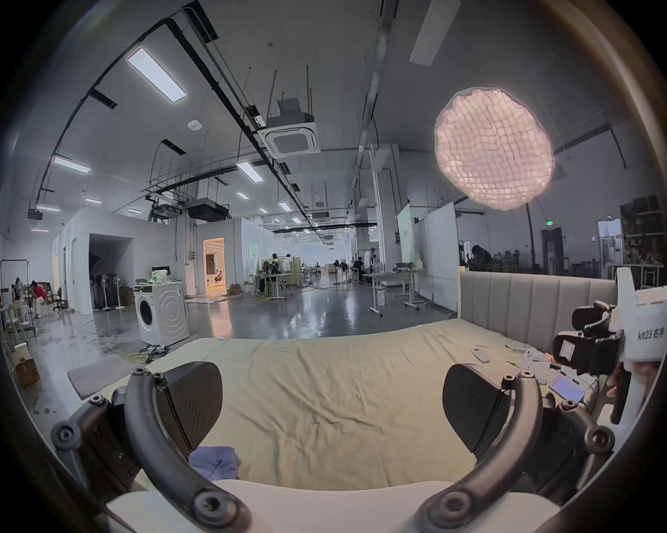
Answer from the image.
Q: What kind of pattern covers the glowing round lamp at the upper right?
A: A grid of wrinkled squares
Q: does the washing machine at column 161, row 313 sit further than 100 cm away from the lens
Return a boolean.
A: True
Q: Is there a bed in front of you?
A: Yes, there is a bed in front of you.
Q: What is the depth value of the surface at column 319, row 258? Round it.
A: That's 772 cm.
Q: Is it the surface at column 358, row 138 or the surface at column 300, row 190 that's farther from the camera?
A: My answer is the surface at column 300, row 190.
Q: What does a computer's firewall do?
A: Filters network traffic to block unwanted connections
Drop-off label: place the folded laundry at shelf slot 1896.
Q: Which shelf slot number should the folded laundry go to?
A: Slot 1896
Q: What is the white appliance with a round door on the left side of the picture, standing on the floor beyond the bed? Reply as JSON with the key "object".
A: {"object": "washing machine"}
